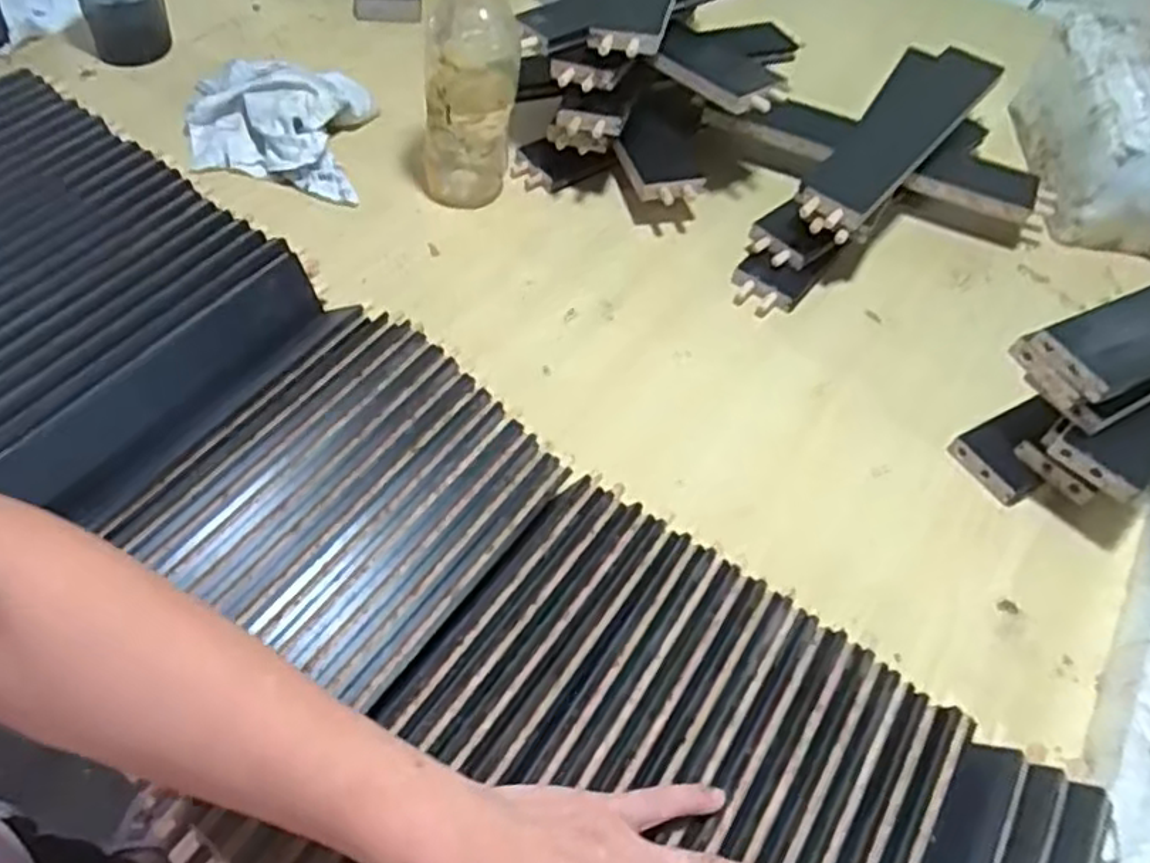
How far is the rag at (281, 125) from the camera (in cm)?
78.8
